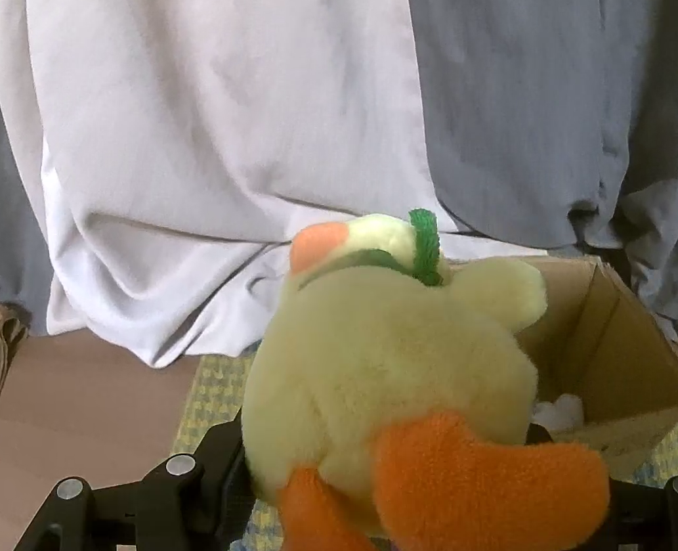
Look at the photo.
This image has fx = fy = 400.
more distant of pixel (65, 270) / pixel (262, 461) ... pixel (65, 270)
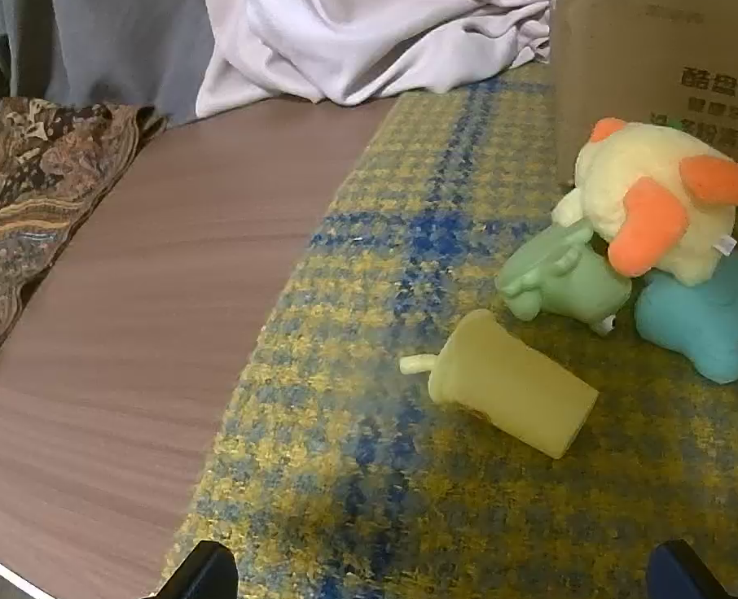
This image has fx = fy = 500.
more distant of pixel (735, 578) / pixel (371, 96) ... pixel (371, 96)
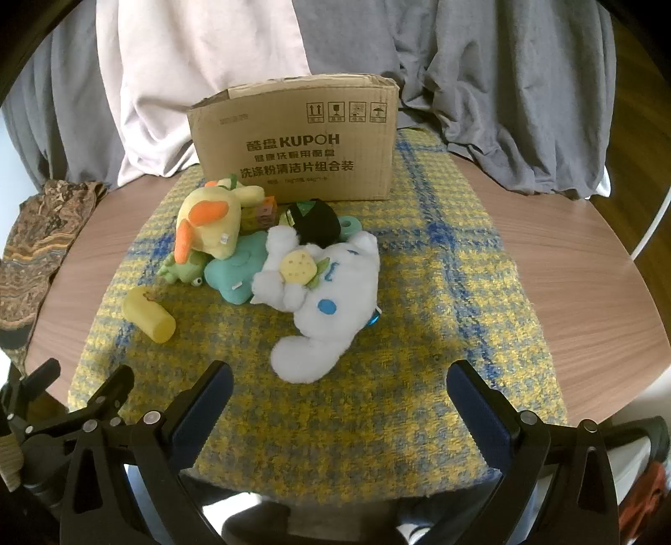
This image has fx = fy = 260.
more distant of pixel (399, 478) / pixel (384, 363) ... pixel (384, 363)
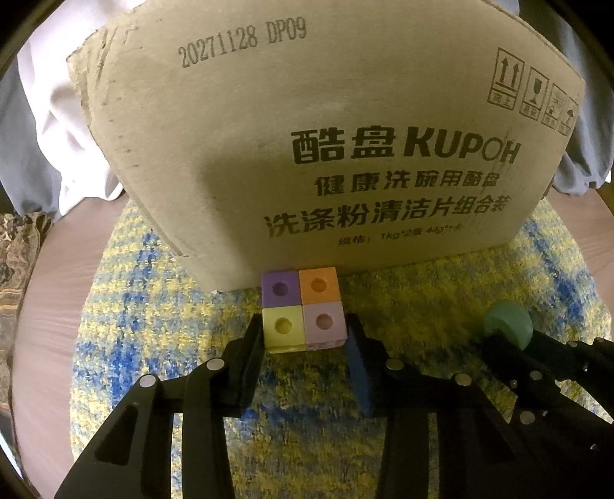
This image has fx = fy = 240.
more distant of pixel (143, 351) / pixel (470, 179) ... pixel (143, 351)
